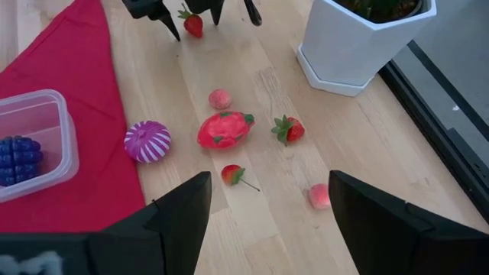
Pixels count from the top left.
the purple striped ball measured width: 2.1 inches.
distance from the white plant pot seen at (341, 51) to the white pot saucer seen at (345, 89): 3.2 inches.
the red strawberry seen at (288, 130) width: 1.6 inches.
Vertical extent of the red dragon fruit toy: 1.7 inches.
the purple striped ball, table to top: 1.6 inches.
